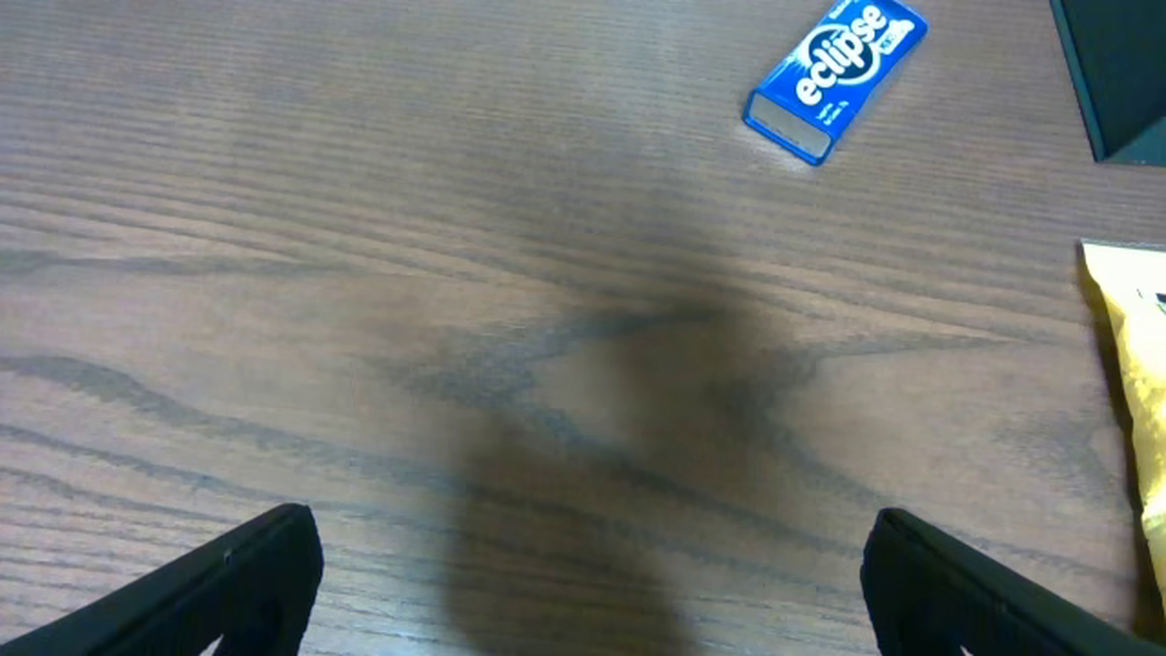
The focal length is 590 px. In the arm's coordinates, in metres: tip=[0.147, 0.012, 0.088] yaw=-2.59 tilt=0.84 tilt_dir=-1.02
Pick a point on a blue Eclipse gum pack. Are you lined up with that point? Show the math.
Blue Eclipse gum pack: at (804, 106)
Where the gripper would land, going straight down: (583, 552)
Gap right in the picture ≈ 0.083 m
Gap up in the picture ≈ 0.160 m
Picture right, in the arm's axes = (cos(yaw), sin(yaw)) = (cos(-2.59), sin(-2.59)) = (-0.852, -0.524)
Picture up, in the arm's axes = (-sin(yaw), cos(yaw)) = (0.524, -0.852)
Move = gap right × picture right + gap up × picture up = 0.083 × (-0.852, -0.524) + 0.160 × (0.524, -0.852) = (0.013, -0.180) m
Goal = tip + move = (0.147, 0.012) + (0.013, -0.180) = (0.160, -0.168) m
Distance to move = √(0.013² + (-0.180)²) = 0.180 m
Lined up (within 0.02 m)? 0.180 ≥ 0.02, so no
